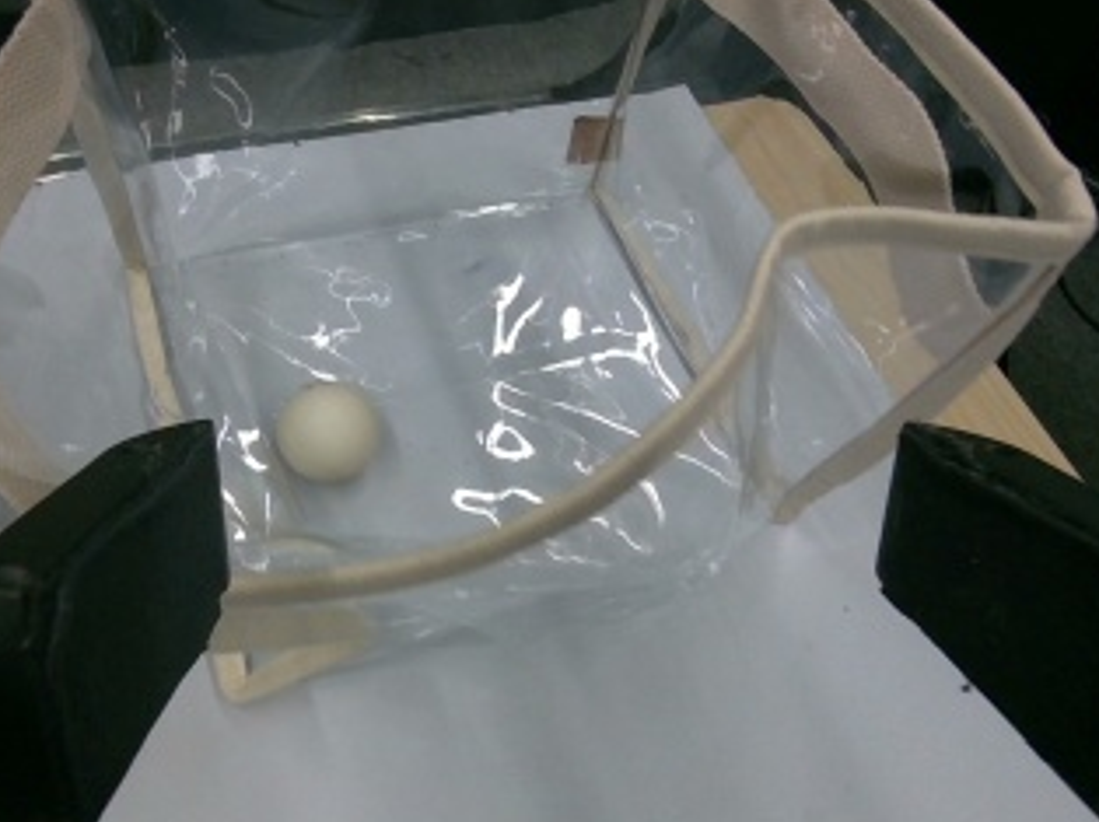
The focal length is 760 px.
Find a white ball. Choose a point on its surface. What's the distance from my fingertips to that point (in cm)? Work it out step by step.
Where the fingertips would meet: pixel (549, 452), depth: about 11.2 cm
White ball: pixel (327, 435), depth: about 31.4 cm
Ahead = object depth - fingertip depth = 31.4 - 11.2 = 20.2 cm
Right of the fingertips: about -7.5 cm
Down from the fingertips: about 0.5 cm
Total distance = sqrt(ahead^2 + right^2 + down^2) = sqrt(20.2^2 + (-7.5)^2 + 0.5^2) = 21.6 cm
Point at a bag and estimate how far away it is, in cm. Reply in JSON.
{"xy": [558, 260], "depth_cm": 39.3}
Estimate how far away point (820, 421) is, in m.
0.37
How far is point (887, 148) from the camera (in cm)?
22.0
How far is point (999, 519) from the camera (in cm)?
7.6
